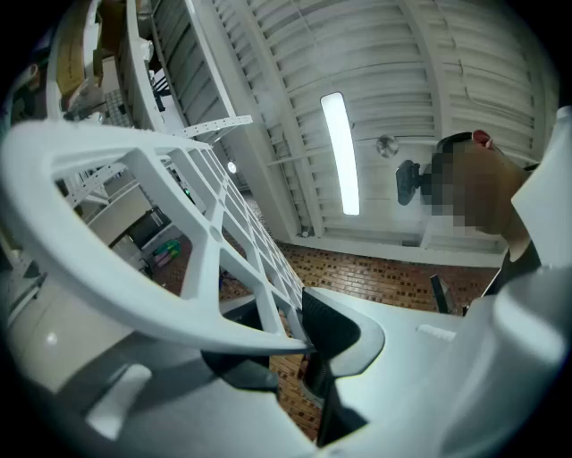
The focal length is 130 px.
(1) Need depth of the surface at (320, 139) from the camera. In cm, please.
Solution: 142.7
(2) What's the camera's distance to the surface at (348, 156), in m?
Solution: 1.048
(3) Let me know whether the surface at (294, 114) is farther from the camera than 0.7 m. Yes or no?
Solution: Yes.
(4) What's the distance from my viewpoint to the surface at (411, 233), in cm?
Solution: 151.9
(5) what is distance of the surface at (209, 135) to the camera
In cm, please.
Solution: 81.6
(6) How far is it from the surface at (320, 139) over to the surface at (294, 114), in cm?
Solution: 44.6
